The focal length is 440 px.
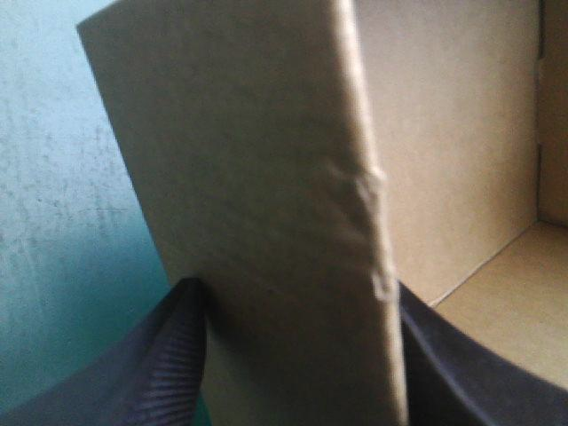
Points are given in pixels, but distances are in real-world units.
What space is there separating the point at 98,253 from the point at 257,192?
0.854 ft

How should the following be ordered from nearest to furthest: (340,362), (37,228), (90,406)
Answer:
(90,406)
(340,362)
(37,228)

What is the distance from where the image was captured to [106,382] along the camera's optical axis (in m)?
0.072

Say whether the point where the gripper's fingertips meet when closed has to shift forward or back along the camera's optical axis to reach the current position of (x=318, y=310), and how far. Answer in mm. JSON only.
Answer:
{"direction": "back", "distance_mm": 37}

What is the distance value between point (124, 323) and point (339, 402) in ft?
0.819

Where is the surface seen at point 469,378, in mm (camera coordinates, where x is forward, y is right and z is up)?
(69, 29, -29)

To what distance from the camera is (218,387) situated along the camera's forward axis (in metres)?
0.138

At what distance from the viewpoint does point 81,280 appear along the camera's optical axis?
299 mm

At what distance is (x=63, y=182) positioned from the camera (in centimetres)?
31.2

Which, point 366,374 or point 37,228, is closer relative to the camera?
point 366,374

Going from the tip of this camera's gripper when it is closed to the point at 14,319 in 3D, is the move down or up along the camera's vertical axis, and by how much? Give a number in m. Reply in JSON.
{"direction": "down", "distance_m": 0.047}

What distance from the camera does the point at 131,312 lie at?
0.308 m

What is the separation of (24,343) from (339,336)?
262 millimetres

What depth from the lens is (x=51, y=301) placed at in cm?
28.6

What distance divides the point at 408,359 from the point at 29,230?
0.922 ft

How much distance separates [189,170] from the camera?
0.101 m

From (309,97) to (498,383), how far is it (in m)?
0.052

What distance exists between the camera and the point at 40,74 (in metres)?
0.327

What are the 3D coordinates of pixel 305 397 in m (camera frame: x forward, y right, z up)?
(0.099, 0.006, -0.046)

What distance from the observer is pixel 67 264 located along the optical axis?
0.297 meters

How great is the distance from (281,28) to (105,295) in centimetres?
28.2

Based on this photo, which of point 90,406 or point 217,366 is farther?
point 217,366

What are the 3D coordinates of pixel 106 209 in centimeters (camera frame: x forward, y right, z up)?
(32.1, -12.6, -1.4)

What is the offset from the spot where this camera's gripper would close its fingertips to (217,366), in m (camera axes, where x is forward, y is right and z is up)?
(0.012, -0.020, -0.021)

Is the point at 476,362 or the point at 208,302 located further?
the point at 208,302

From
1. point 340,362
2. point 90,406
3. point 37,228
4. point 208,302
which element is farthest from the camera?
point 37,228

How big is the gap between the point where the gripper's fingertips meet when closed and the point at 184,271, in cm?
3.1
